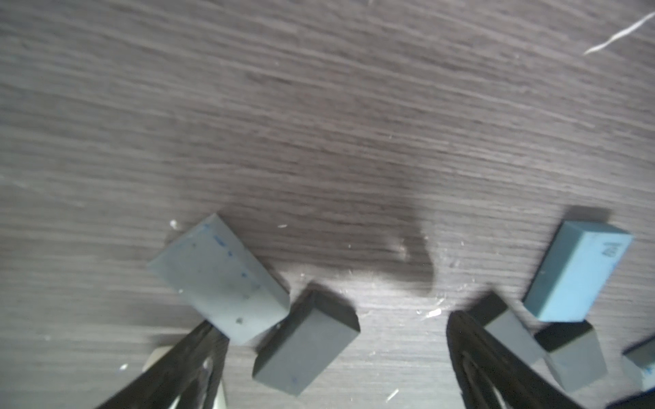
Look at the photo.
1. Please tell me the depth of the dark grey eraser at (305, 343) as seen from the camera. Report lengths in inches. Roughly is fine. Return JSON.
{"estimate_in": 4}
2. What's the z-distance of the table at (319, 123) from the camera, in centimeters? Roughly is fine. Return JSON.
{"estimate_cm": 7}
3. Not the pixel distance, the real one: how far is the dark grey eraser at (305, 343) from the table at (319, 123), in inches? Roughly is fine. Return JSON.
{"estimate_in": 3}
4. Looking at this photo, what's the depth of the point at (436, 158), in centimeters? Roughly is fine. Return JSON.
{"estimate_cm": 8}
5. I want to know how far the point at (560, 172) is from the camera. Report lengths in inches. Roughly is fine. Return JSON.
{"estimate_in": 3}
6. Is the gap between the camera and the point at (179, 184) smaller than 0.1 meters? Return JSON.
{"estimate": true}
